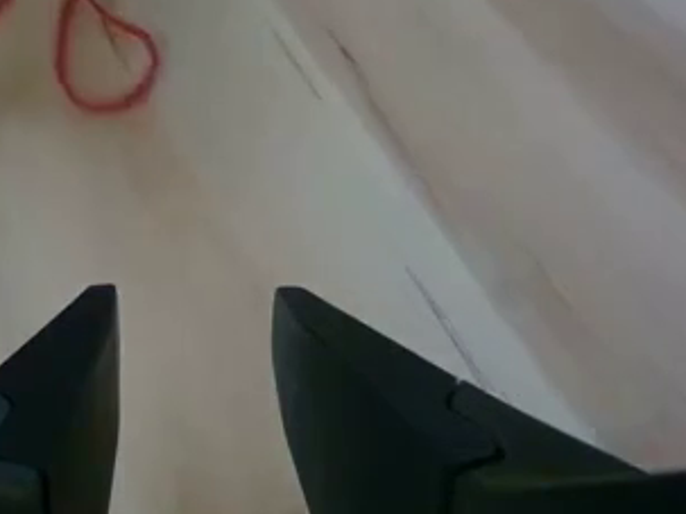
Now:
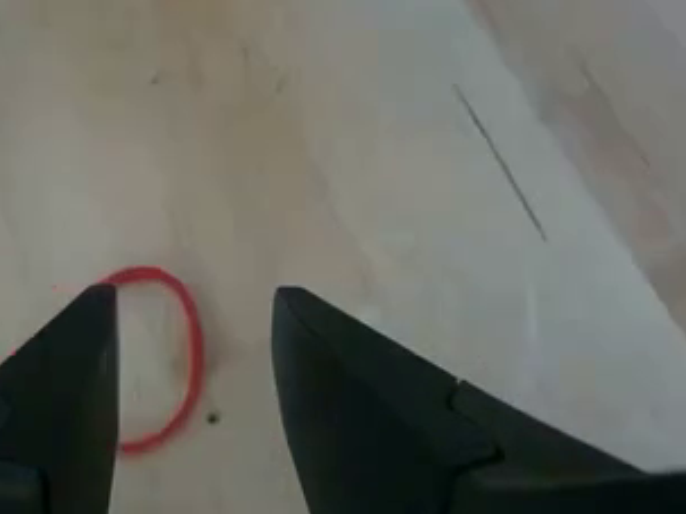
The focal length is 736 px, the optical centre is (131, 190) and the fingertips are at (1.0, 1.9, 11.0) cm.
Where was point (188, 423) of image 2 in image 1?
out of view
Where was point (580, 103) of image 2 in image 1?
[527, 284]
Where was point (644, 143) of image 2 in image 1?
[587, 318]
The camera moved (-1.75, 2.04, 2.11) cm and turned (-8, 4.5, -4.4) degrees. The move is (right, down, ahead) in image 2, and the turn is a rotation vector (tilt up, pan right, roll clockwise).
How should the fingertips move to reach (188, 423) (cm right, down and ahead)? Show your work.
Same point in image 1: out of view, so can't triangulate
Depth ≈ 14.3 cm
Right of the camera = (x − centre x) × depth / focal length = (188 − 131) × 14.3 / 736 = 1.1 cm
Down from the camera = (y − centre y) × depth / focal length = (423 − 190) × 14.3 / 736 = 4.5 cm
Offset = (right, down, depth) − fingertips = (1.1, 4.5, 14.3) − (1.0, 1.9, 11.0) = (0.1, 2.6, 3.3) cm
Is that point where the fingertips would close? no
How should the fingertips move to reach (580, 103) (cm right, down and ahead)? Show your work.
Same point in image 1: (527, 284)
Lens distortion: small
With the camera's turn undone = (527, 284) rotated by (8, -4.5, 4.4) degrees = (448, 206)
Shift in x = 448 − 580 = -132 px
Pixels from centre = 448 − 131 = 317 px
Depth = (focal length × move right − pixels from centre × move ahead) / shift = (736 × (-1.75) − 317 × 2.11) / (-132) = (-1288 − 668.87) / (-132) = -1956.87 / (-132) = 14.8 cm
Right of the camera = (x − centre x) × depth / focal length = (580 − 131) × 14.8 / 736 = 9.0 cm
Down from the camera = (y − centre y) × depth / focal length = (103 − 190) × 14.8 / 736 = -1.7 cm
Offset = (right, down, depth) − fingertips = (9.0, -1.7, 14.8) − (1.0, 1.9, 11.0) = (8.0, -3.6, 3.8) cm
Is that point where the fingertips would close? no
